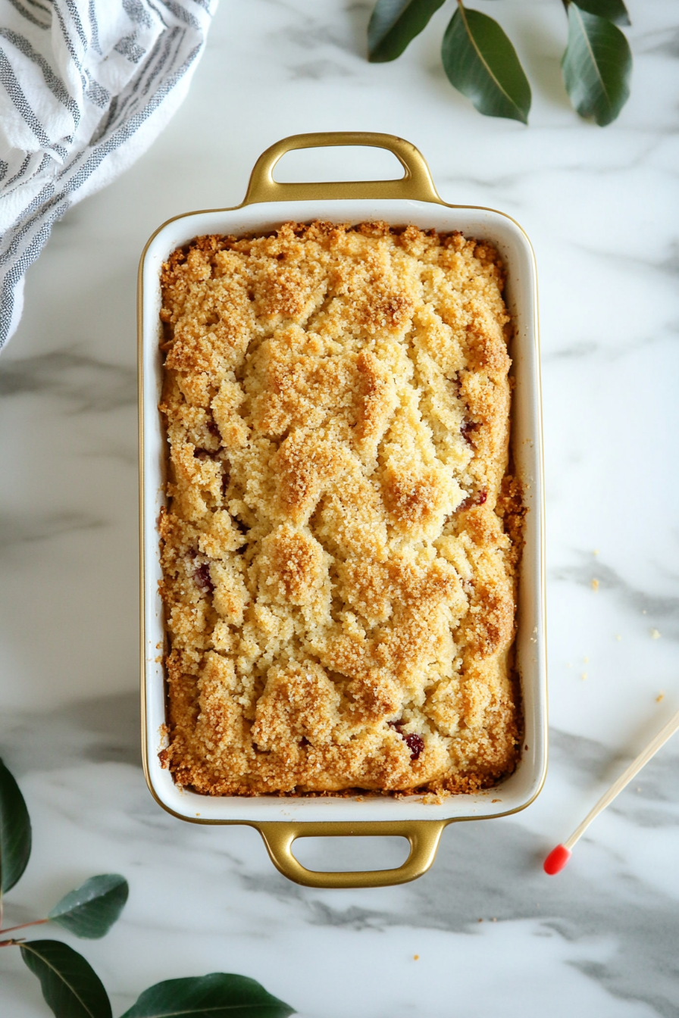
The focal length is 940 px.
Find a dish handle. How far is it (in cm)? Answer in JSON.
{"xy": [345, 188], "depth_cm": 28.6}
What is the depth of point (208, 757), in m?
0.283
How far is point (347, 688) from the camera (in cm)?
27.9
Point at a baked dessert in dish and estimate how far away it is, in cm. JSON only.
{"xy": [339, 515], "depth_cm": 27.8}
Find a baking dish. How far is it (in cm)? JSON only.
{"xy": [530, 468], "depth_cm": 28.1}
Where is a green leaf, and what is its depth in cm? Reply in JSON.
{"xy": [92, 906], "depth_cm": 31.6}
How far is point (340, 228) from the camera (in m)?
0.291
